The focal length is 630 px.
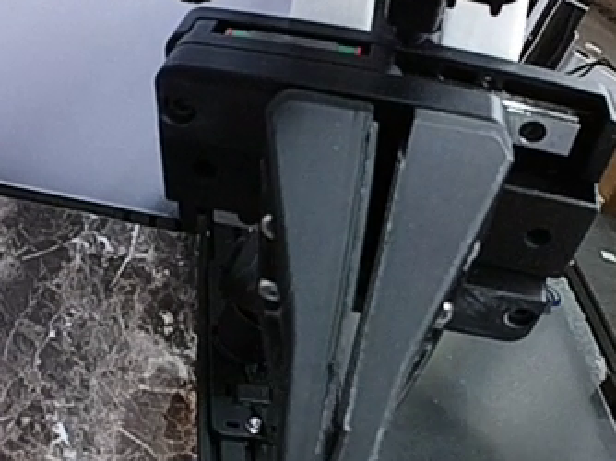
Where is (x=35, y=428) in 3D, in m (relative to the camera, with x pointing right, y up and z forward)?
(-0.206, -0.152, 0.437)

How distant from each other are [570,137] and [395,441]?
18.75 inches

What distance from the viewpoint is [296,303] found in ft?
0.33

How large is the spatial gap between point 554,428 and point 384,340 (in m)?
0.63

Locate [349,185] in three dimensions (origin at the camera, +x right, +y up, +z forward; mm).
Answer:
(7, 8, 106)

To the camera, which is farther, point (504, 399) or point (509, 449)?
point (504, 399)

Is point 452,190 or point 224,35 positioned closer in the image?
point 452,190

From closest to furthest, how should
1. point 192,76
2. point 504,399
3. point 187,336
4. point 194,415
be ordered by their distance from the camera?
point 192,76 → point 194,415 → point 187,336 → point 504,399

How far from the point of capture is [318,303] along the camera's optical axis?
0.326ft

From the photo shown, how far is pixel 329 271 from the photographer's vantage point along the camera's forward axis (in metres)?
0.10

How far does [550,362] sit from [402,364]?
696 mm

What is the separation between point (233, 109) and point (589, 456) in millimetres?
659

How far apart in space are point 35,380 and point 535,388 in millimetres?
525

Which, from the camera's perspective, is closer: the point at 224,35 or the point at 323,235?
the point at 323,235

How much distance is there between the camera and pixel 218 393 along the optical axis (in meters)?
0.52

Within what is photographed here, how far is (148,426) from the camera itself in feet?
1.57

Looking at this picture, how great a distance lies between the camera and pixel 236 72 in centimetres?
11.7

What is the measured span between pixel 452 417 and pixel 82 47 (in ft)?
1.69

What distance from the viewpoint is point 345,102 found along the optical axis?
11.2cm

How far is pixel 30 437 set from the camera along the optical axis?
0.43 m

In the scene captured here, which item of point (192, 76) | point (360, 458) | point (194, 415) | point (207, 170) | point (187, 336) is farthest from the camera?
point (187, 336)

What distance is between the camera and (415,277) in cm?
10.0

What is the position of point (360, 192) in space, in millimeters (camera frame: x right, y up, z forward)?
(9, 6, 106)
